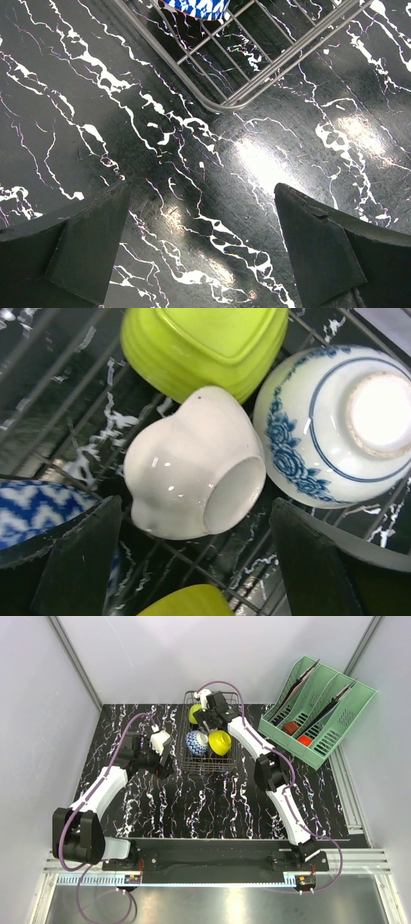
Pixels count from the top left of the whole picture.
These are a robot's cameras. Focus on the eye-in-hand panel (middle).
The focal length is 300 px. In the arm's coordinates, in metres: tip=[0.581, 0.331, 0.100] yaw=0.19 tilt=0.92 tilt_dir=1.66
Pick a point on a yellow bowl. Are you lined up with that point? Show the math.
Yellow bowl: pixel (186, 614)
Going straight down, the gripper lands at: (192, 505)
Gap right in the image ≈ -0.004 m
Gap up in the image ≈ -0.054 m
Image right, in the arm's axes = (cos(yaw), sin(yaw)) = (cos(0.19), sin(0.19)) = (0.982, 0.189)
Image up, in the arm's axes = (-sin(yaw), cos(yaw)) = (-0.189, 0.982)
Move = gap right × image right + gap up × image up = -0.004 × (0.982, 0.189) + (-0.054) × (-0.189, 0.982) = (0.006, -0.054) m
Target = tip + move = (0.581, 0.331) + (0.006, -0.054) = (0.587, 0.277) m
Distance to move = √(0.006² + (-0.054)²) = 0.054 m
Lined up (within 0.02 m)? 0.054 ≥ 0.02, so no
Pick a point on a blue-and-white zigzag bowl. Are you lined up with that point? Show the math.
Blue-and-white zigzag bowl: pixel (5, 516)
Going straight down, the gripper lands at: (192, 505)
Gap right in the image ≈ -0.084 m
Gap up in the image ≈ -0.002 m
Image right, in the arm's axes = (cos(yaw), sin(yaw)) = (cos(0.19), sin(0.19)) = (0.982, 0.189)
Image up, in the arm's axes = (-sin(yaw), cos(yaw)) = (-0.189, 0.982)
Move = gap right × image right + gap up × image up = -0.084 × (0.982, 0.189) + (-0.002) × (-0.189, 0.982) = (-0.082, -0.018) m
Target = tip + move = (0.581, 0.331) + (-0.082, -0.018) = (0.499, 0.313) m
Distance to move = √((-0.082)² + (-0.018)²) = 0.084 m
Lined up (within 0.02 m)? 0.084 ≥ 0.02, so no
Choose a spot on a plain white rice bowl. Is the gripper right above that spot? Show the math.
Plain white rice bowl: pixel (178, 461)
Going straight down, the gripper lands at: (192, 505)
Gap right in the image ≈ -0.008 m
Gap up in the image ≈ 0.023 m
Image right, in the arm's axes = (cos(yaw), sin(yaw)) = (cos(0.19), sin(0.19)) = (0.982, 0.189)
Image up, in the arm's axes = (-sin(yaw), cos(yaw)) = (-0.189, 0.982)
Move = gap right × image right + gap up × image up = -0.008 × (0.982, 0.189) + 0.023 × (-0.189, 0.982) = (-0.012, 0.021) m
Target = tip + move = (0.581, 0.331) + (-0.012, 0.021) = (0.569, 0.352) m
Distance to move = √((-0.012)² + 0.021²) = 0.024 m
Lined up (within 0.02 m)? 0.024 ≥ 0.02, so no
